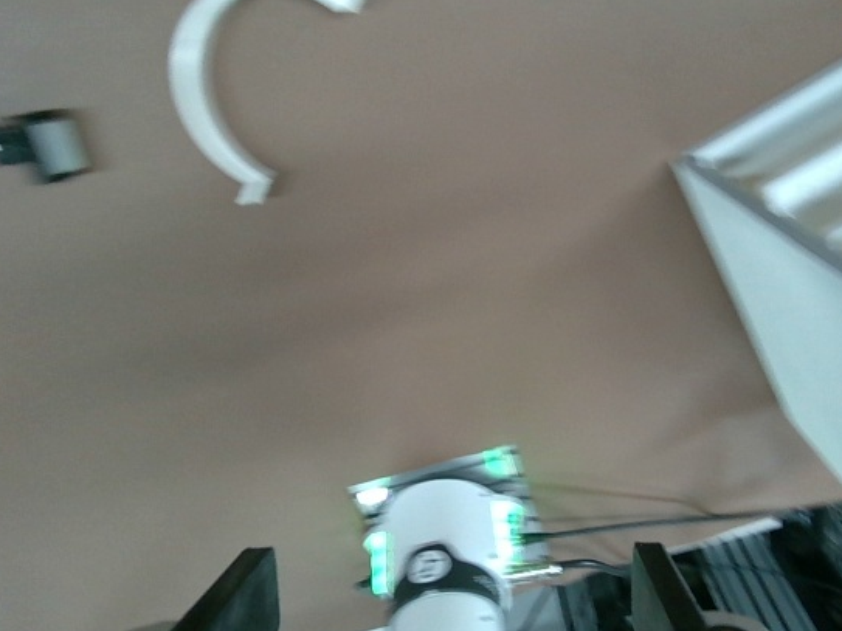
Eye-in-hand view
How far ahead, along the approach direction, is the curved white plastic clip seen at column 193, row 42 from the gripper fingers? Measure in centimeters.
Around 29.9 centimeters forward.

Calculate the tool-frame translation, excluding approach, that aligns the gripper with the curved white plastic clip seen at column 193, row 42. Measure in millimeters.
It's 215 millimeters to the left and 249 millimeters up.

